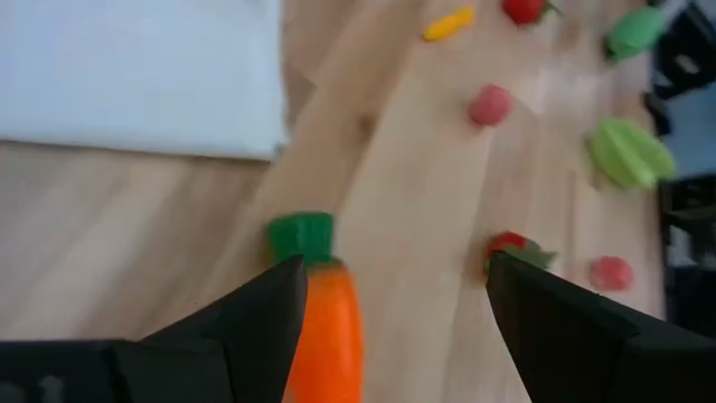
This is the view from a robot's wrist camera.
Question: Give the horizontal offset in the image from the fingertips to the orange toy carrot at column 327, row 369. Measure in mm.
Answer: left by 24

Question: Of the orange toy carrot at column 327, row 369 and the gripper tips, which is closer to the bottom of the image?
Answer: the orange toy carrot at column 327, row 369

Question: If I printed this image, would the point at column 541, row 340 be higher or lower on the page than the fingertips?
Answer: lower

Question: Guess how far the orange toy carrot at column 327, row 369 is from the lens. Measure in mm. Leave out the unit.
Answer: 149

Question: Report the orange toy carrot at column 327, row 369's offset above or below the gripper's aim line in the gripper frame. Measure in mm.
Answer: down by 60

